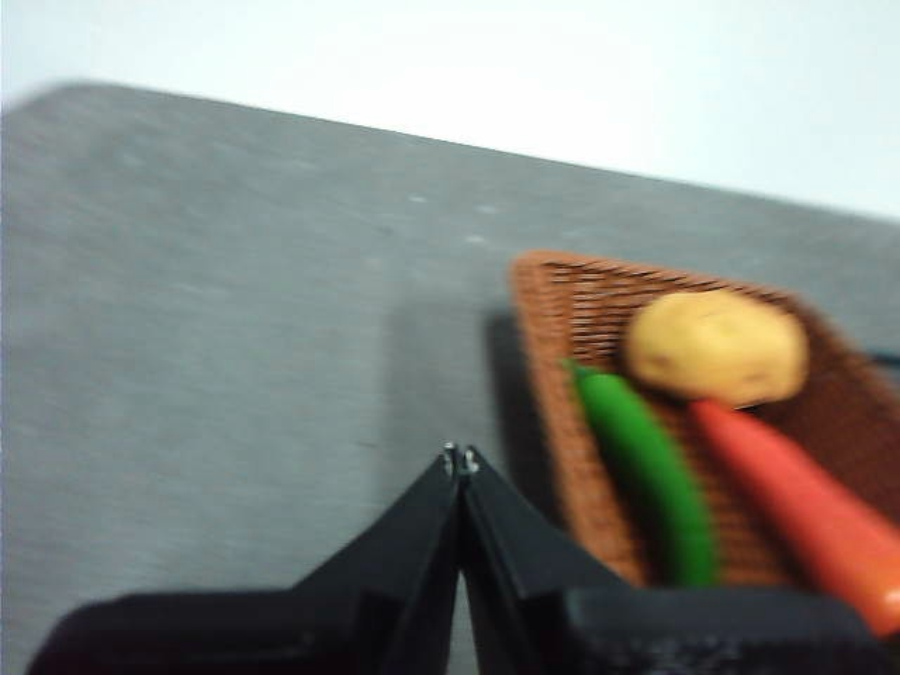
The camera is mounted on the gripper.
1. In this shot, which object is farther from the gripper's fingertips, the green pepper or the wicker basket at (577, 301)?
The wicker basket
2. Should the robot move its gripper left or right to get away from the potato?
Left
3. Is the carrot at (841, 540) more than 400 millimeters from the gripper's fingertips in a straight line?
No
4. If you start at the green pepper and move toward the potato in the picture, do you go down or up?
Up
